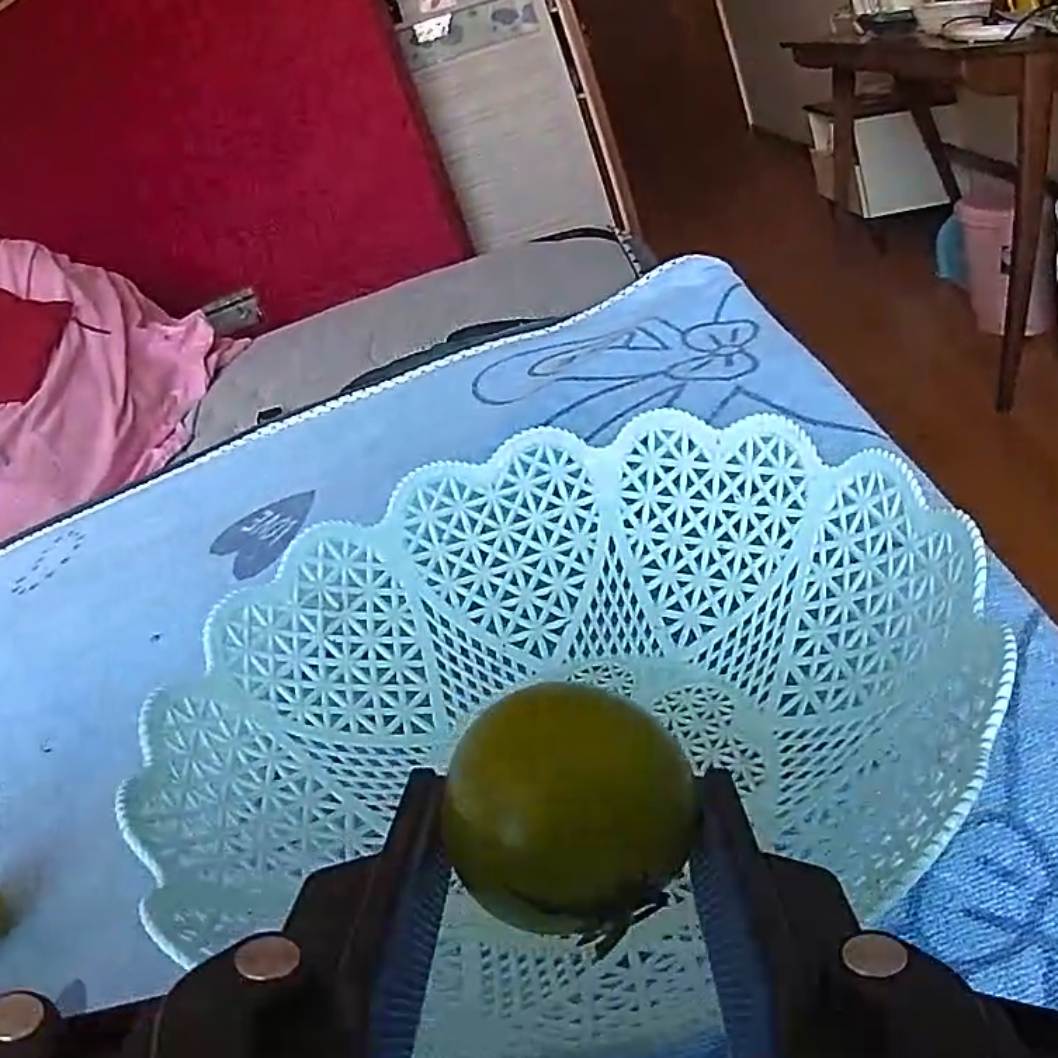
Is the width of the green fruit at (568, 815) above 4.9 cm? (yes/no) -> No
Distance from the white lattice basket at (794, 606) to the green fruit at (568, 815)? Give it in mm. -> 156 mm
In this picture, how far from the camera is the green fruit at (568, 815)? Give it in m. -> 0.105 m
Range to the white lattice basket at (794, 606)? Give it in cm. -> 24.4 cm
